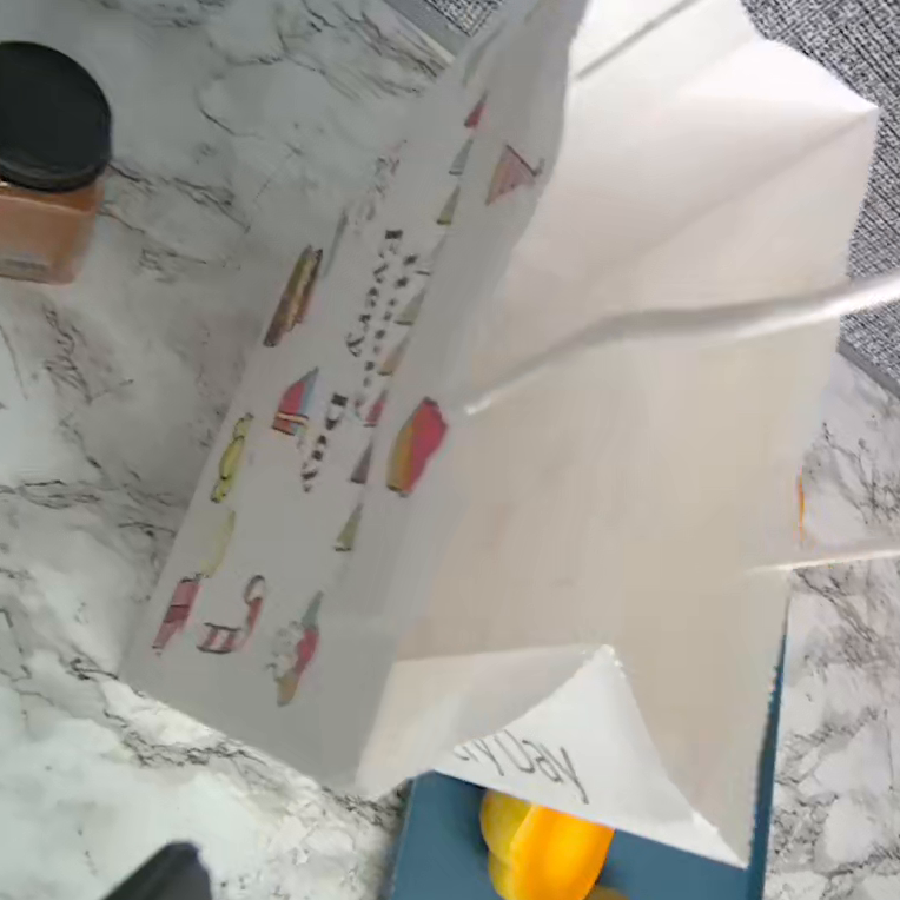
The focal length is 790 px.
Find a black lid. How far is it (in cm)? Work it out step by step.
Pixel: (25, 106)
Opposite edges: (32, 42), (32, 189)
Size in the image = 189 - 42 = 147 px
Real size ≈ 4.5 cm
Depth = focal length × real size / size in the image = 790 × 4.5 / 147 = 24.2 cm
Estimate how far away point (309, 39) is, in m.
0.435
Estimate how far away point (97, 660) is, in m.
0.330
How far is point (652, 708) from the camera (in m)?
0.173
